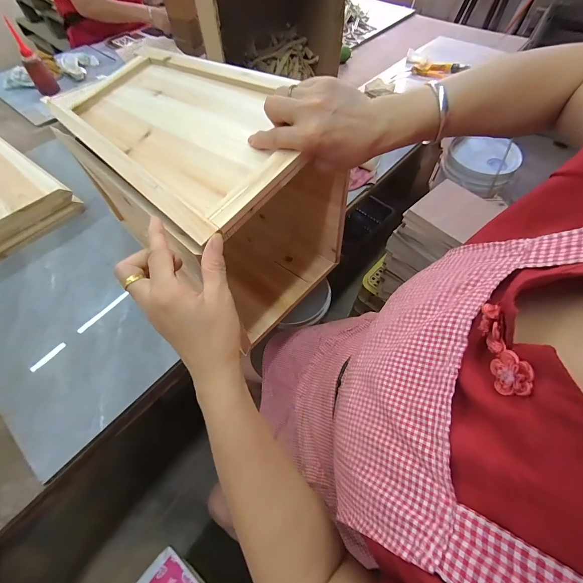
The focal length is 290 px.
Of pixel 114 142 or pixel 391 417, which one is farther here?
pixel 114 142

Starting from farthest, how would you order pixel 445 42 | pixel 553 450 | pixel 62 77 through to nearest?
1. pixel 445 42
2. pixel 62 77
3. pixel 553 450

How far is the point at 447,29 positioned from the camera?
1212 mm

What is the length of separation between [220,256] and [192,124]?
0.241m

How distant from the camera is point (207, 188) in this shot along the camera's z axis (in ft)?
1.073

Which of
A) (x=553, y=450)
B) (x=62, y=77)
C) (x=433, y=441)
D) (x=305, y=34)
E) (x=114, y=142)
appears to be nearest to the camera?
(x=553, y=450)

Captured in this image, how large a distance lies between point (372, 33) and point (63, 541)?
213.4 cm

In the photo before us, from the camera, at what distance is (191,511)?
90.9cm

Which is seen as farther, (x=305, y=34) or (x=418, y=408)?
(x=305, y=34)

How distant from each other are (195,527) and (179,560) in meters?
0.392

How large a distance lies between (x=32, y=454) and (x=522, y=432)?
0.572 m

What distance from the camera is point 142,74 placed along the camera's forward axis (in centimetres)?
49.1

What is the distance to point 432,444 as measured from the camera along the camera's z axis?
0.586 ft

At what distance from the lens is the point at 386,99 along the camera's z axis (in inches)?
12.32

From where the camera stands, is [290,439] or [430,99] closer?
[430,99]

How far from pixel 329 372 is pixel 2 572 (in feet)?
3.390

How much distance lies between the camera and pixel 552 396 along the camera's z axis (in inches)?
5.69

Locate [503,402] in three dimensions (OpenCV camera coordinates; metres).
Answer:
(0.119, 0.063, 0.163)

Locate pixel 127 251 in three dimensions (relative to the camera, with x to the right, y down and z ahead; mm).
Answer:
(-341, -84, 601)

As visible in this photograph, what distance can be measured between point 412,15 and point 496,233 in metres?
1.549

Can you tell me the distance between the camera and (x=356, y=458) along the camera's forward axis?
0.216 meters

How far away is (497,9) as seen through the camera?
6.042 ft

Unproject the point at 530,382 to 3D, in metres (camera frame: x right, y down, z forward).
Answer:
(0.127, 0.048, 0.153)
